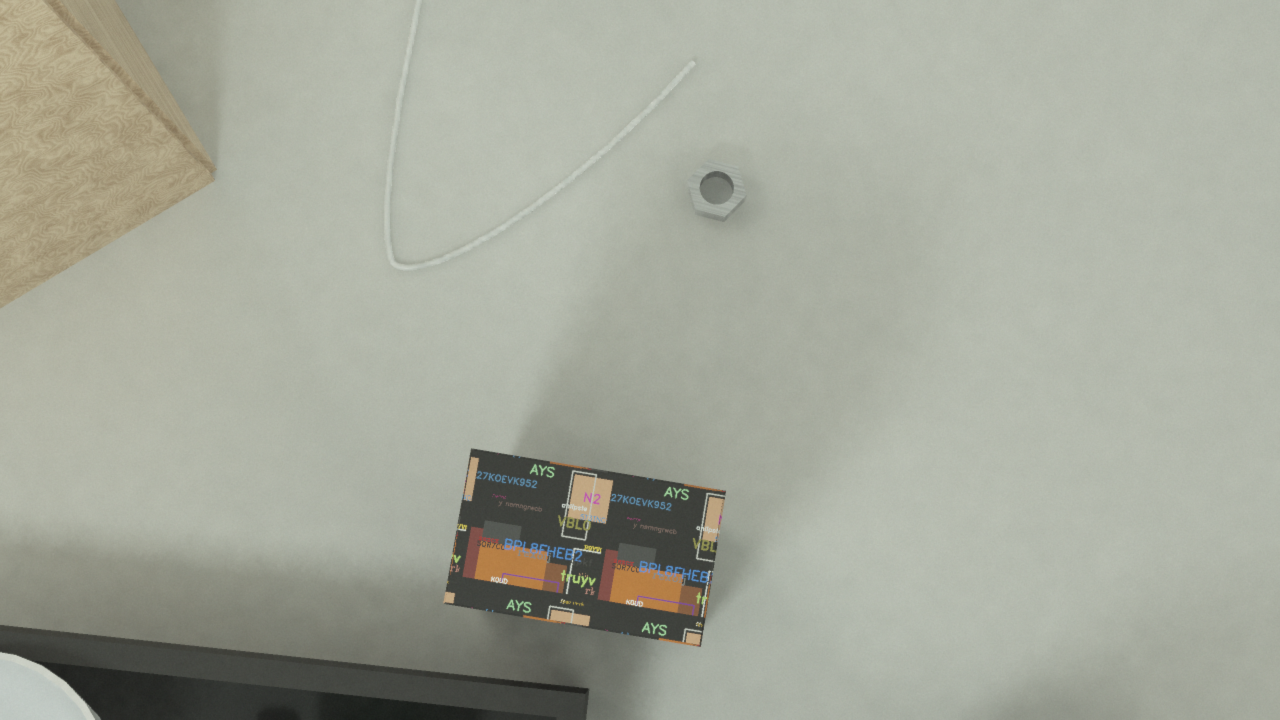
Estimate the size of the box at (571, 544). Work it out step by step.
Physical span ~ 10.2 cm
Edges: (457, 526), (713, 568)
Span in the image = sqrt((713 - 457)**2 + (568 - 526)**2) = 259 px
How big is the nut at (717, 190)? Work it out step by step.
Physical span ~ 2.9 cm
Edges: (687, 182), (745, 198)
Span in the image = sqrt((745 - 687)**2 + (198 - 182)**2) = 60 px
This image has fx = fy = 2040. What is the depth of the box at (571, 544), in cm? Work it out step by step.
Depth = focal length * physical span / span in the image = 2040 * 10.2 / 259 = 80.3 cm
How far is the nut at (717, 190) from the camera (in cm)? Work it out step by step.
Depth = focal length * physical span / span in the image = 2040 * 2.9 / 60 = 98.6 cm
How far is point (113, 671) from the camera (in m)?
0.969
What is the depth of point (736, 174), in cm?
98.9
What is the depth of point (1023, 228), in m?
0.999
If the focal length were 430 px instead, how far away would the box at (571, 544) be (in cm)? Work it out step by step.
Depth = focal length * physical span / span in the image = 430 * 10.2 / 259 = 16.9 cm
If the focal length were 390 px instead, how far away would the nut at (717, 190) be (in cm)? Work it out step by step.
Depth = focal length * physical span / span in the image = 390 * 2.9 / 60 = 18.9 cm
